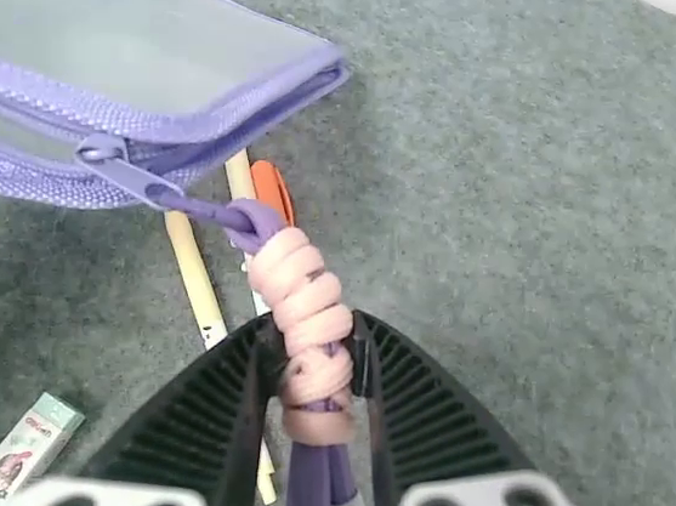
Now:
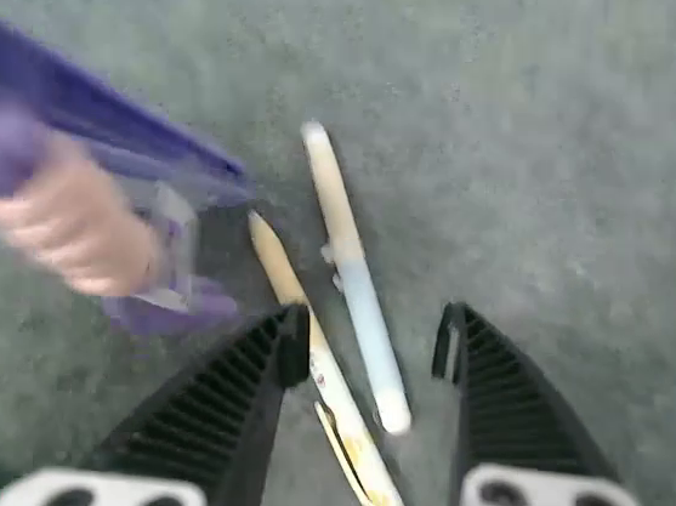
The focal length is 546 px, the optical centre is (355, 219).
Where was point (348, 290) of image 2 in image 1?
[246, 273]
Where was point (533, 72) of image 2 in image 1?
[431, 105]
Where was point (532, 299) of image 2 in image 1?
[401, 297]
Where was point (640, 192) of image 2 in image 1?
[500, 220]
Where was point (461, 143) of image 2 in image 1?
[363, 157]
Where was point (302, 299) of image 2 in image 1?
[203, 276]
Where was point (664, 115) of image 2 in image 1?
[529, 159]
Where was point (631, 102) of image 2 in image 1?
[506, 144]
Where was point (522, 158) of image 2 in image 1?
[411, 178]
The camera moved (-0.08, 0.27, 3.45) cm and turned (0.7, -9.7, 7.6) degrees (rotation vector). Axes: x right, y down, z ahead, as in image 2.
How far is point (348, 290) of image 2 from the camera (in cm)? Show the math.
Same point in image 1: (246, 273)
Lens distortion: small
Corrected for the turn = (246, 273) rotated by (-0.7, 9.7, -7.6) degrees = (348, 286)
Disparity in y = 286 - 290 = -4 px, too small to triangulate
Depth ~ 23.1 cm
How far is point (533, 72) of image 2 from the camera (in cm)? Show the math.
Same point in image 1: (431, 105)
Lens distortion: small
Corrected for the turn = (431, 105) rotated by (-0.7, 9.7, -7.6) degrees = (512, 92)
Disparity in x = 512 - 533 = -21 px
Pixels from centre = 512 - 355 = 157 px
Depth = (focal length * move right - pixels from centre * move ahead) / disparity = (546 * (-0.08) - 157 * 3.45) / (-21) = (-43.68 - 541.65) / (-21) = -585.33 / (-21) = 27.9 cm
